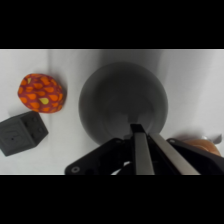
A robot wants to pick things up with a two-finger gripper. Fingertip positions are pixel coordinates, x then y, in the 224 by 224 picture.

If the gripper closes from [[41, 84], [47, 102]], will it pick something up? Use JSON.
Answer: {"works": false, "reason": "too_narrow"}

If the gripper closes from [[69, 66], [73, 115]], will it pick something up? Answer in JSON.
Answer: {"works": false, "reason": "slips"}

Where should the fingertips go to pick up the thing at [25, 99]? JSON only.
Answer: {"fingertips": [[36, 66], [57, 116]]}

